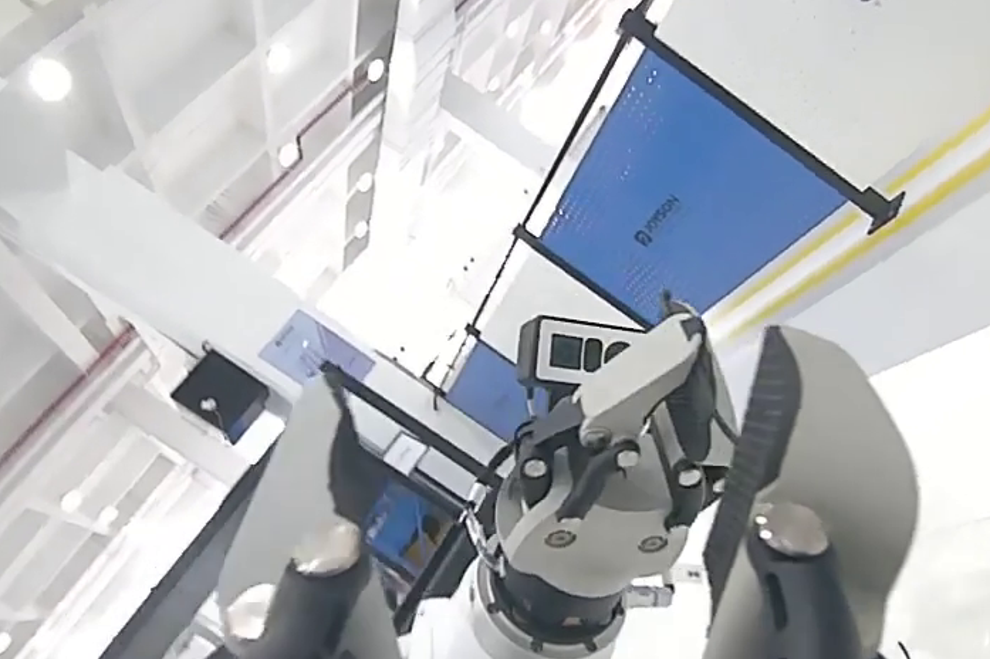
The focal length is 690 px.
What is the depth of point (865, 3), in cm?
170.5
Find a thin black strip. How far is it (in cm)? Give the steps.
Pixel: (635, 26)
Endpoints: (626, 14), (888, 218)
Span in the image = √((888 − 626)² + (218 − 14)²) = 332 px
True span ≈ 101.1 cm
Depth = focal length × true span ÷ span in the image = 690 × 101.1 ÷ 332 = 210.1 cm
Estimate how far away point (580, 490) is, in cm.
23.5
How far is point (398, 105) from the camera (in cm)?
493.9
